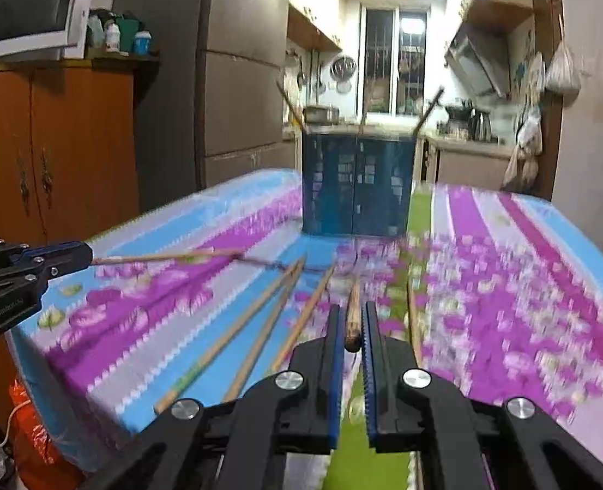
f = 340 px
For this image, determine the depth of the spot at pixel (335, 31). 2759 millimeters
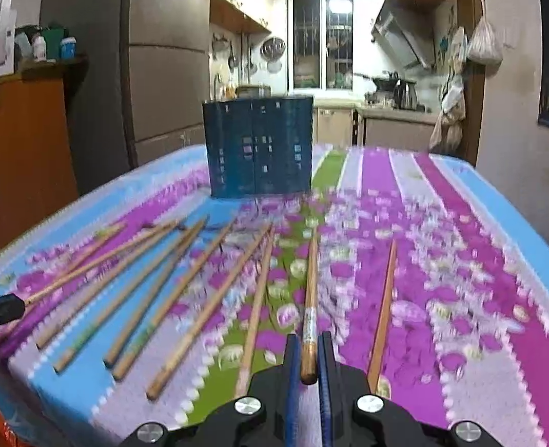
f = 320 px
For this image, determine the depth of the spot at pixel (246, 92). 2976 millimeters
